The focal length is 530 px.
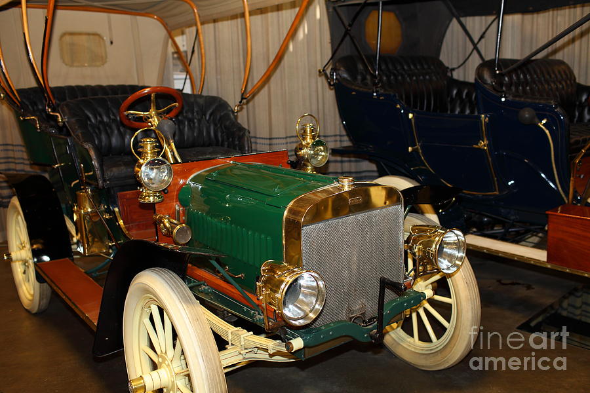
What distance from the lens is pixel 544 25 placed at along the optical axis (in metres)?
5.54

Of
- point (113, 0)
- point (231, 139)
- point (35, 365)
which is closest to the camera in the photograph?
point (35, 365)

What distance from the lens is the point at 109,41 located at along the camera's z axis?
4.41m

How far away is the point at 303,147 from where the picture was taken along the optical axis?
2889mm

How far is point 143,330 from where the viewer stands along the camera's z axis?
220 centimetres

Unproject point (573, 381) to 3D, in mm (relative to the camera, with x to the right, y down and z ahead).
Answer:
(1281, 852, 2453)

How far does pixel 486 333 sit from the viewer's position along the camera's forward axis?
296 centimetres

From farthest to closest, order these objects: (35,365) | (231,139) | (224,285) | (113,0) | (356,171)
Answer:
(356,171) > (231,139) > (113,0) > (35,365) > (224,285)

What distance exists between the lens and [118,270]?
7.43 feet

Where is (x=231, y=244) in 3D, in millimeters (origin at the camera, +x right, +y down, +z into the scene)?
(-273, 208, 2299)

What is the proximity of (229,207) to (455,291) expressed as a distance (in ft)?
3.57

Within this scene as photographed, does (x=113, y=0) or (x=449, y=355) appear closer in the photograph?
(x=449, y=355)

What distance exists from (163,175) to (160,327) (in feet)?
2.26

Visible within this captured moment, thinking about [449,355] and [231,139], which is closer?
[449,355]

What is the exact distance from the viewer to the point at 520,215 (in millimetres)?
3621

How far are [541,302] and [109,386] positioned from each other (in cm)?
254

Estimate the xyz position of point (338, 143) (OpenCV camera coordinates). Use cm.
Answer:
(45, -55, 555)

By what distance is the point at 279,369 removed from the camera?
2691 mm

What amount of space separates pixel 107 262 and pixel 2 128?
233cm

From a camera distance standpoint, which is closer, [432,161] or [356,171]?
[432,161]

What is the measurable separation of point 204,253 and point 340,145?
374 cm

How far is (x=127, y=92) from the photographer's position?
4.37 m

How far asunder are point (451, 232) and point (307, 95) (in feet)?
10.8
